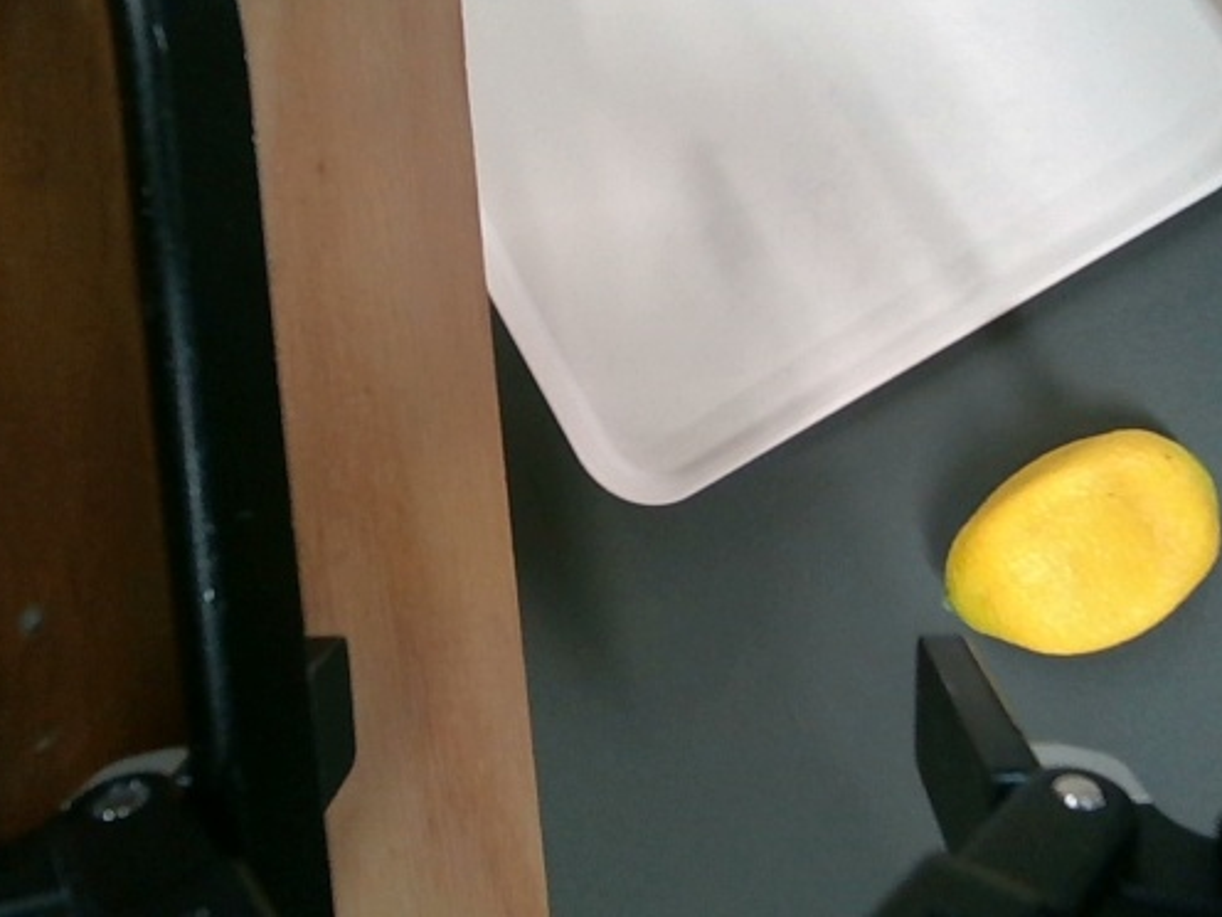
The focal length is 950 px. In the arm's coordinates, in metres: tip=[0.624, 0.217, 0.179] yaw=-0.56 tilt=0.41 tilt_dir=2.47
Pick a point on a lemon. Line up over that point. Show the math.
Lemon: pixel (1087, 541)
Going straight down, the gripper lands at: (885, 432)
Error right in the image ≈ 0.067 m
Error up in the image ≈ -0.020 m
Image right, in the arm's axes = (cos(yaw), sin(yaw)) = (cos(-0.56), sin(-0.56)) = (0.847, -0.531)
Image up, in the arm's axes = (-sin(yaw), cos(yaw)) = (0.531, 0.847)
Move = error right * image right + error up * image up = 0.067 * (0.847, -0.531) + (-0.020) * (0.531, 0.847) = (0.046, -0.053) m
Target = tip + move = (0.624, 0.217) + (0.046, -0.053) = (0.670, 0.164) m
Length of the move = sqrt(0.046^2 + (-0.053)^2) = 0.070 m
Lined up before moving (within 0.02 m)? 0.070 >= 0.02, so no
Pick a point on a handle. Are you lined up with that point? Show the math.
Handle: pixel (193, 351)
Going straight down, the gripper lands at: (885, 432)
Error right in the image ≈ -0.019 m
Error up in the image ≈ 0.055 m
Image right, in the arm's axes = (cos(yaw), sin(yaw)) = (cos(-0.56), sin(-0.56)) = (0.847, -0.531)
Image up, in the arm's axes = (-sin(yaw), cos(yaw)) = (0.531, 0.847)
Move = error right * image right + error up * image up = -0.019 * (0.847, -0.531) + 0.055 * (0.531, 0.847) = (0.013, 0.057) m
Target = tip + move = (0.624, 0.217) + (0.013, 0.057) = (0.637, 0.274) m
Length of the move = sqrt(0.013^2 + 0.057^2) = 0.058 m
Lined up (within 0.02 m)? 0.058 >= 0.02, so no
